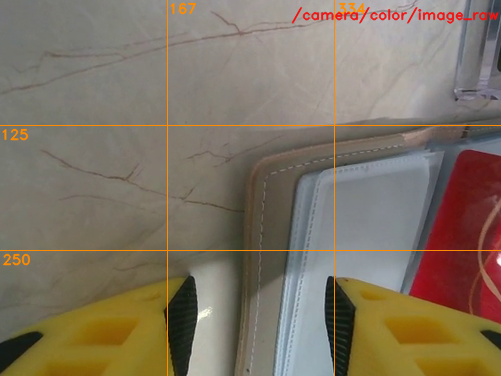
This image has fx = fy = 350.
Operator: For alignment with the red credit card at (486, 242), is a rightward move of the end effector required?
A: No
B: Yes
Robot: B
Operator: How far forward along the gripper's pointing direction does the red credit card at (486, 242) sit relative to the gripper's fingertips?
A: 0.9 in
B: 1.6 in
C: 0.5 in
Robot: A
